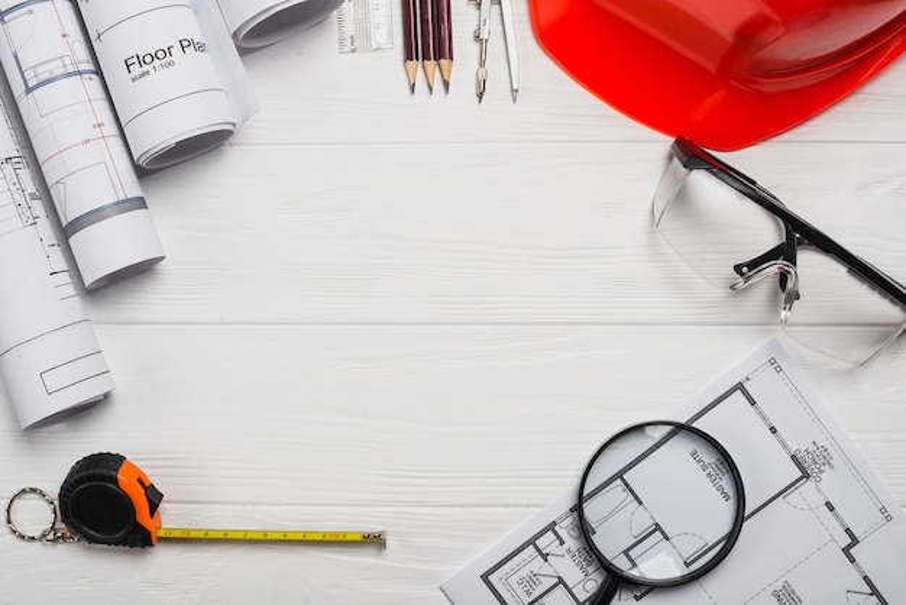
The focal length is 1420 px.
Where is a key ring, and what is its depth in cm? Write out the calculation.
Location: (48, 530)
Edge pixels: (10, 498), (71, 542)
Size in pixels = √((71 - 10)² + (542 - 498)²) = 75 px
Real size ≈ 3.7 cm
Depth = focal length × real size / size in pixels = 1420 × 3.7 / 75 = 70.1 cm
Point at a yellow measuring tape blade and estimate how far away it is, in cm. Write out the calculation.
Location: (271, 536)
Edge pixels: (158, 533), (384, 539)
Size in pixels = √((384 - 158)² + (539 - 533)²) = 226 px
Real size ≈ 11.0 cm
Depth = focal length × real size / size in pixels = 1420 × 11.0 / 226 = 69.1 cm
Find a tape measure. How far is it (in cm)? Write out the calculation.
Location: (136, 511)
Edge pixels: (12, 497), (385, 543)
Size in pixels = √((385 - 12)² + (543 - 497)²) = 376 px
Real size ≈ 18.1 cm
Depth = focal length × real size / size in pixels = 1420 × 18.1 / 376 = 68.4 cm
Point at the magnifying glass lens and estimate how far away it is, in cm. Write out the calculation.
Location: (662, 504)
Edge pixels: (601, 560), (721, 446)
Size in pixels = √((721 - 601)² + (560 - 446)²) = 166 px
Real size ≈ 8.1 cm
Depth = focal length × real size / size in pixels = 1420 × 8.1 / 166 = 69.3 cm
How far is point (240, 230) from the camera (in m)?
0.708
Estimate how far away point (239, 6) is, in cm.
67.4
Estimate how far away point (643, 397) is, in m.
0.699
